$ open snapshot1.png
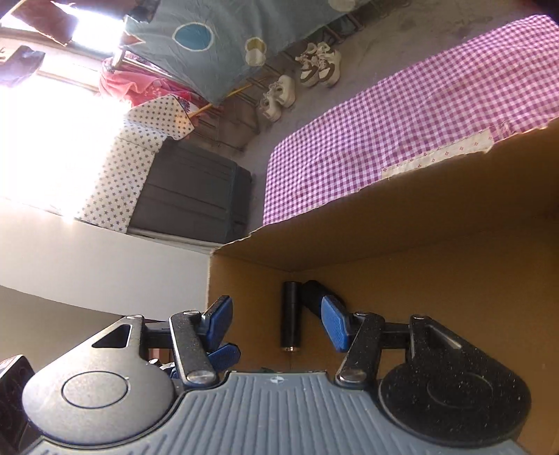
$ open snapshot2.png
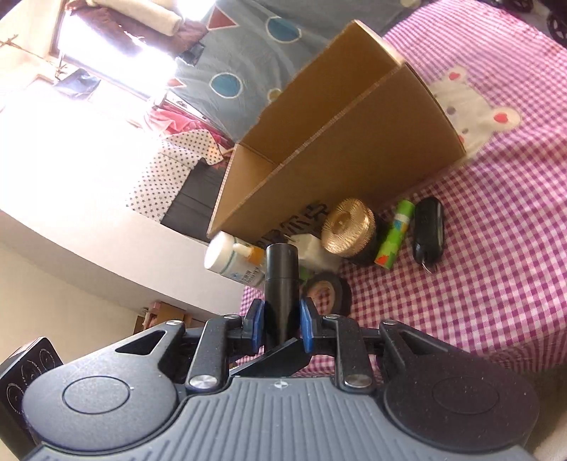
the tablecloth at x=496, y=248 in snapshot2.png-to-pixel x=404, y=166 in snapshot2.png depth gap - 2.7in
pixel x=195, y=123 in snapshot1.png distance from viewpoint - 59.7in
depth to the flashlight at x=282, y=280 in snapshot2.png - 5.1in
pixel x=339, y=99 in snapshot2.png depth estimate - 13.8in
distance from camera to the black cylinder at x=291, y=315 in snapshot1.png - 10.5in
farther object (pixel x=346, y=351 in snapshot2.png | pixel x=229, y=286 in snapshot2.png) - Pixel x=229, y=286 in snapshot2.png
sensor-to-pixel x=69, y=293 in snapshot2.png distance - 42.1in
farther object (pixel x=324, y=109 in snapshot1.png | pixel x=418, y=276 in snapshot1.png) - Pixel x=324, y=109 in snapshot1.png
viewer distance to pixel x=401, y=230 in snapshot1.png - 6.4in
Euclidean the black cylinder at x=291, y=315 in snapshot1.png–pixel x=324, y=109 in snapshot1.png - 39.3in
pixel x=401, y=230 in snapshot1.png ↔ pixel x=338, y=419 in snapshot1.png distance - 5.8in
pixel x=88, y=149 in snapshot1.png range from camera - 34.2in
